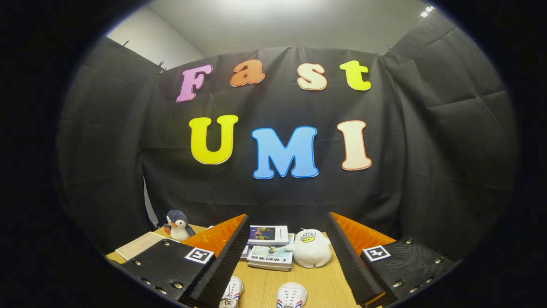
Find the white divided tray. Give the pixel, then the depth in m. I don't see the white divided tray anywhere in the frame.
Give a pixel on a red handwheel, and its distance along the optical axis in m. I can't spot any red handwheel.
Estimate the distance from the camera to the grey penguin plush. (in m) The grey penguin plush sits about 0.568 m away.
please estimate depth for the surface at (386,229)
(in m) It's 0.698 m away.
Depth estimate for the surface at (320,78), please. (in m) Estimated at 0.877 m.
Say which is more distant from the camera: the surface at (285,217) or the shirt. I can't find the shirt in this picture.
